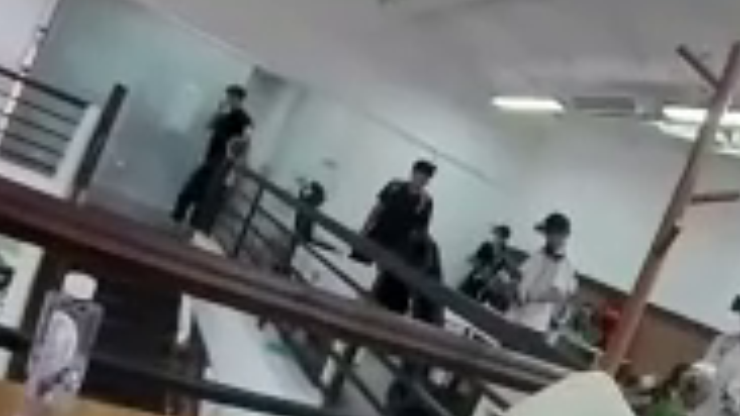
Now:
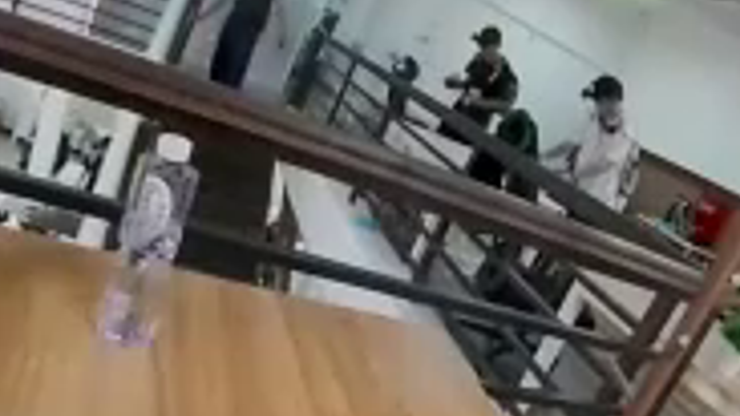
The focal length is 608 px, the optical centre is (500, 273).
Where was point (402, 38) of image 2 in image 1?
[309, 163]
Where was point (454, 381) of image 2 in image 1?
out of view
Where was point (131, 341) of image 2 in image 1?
out of view
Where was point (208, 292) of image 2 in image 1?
out of view
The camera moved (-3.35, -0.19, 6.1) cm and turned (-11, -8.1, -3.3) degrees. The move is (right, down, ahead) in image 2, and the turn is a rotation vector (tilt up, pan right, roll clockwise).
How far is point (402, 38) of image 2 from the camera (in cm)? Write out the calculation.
In image 1: (309, 163)
Lens distortion: too large to triangulate
Depth ~ 533.0 cm
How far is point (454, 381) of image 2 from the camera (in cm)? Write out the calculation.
In image 1: out of view, so can't triangulate
Depth ~ 87.9 cm
